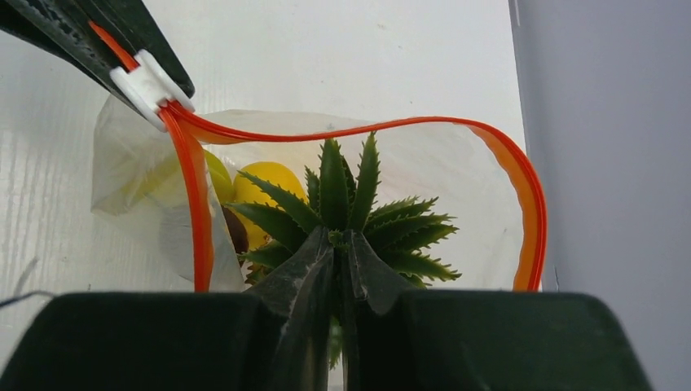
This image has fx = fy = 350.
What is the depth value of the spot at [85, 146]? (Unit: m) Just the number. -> 0.282
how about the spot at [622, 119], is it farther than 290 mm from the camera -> yes
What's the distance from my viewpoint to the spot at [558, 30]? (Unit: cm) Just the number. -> 56.2
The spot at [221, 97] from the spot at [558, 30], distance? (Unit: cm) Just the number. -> 54.5
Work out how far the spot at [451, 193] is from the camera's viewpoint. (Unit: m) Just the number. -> 0.461
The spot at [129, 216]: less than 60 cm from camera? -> yes
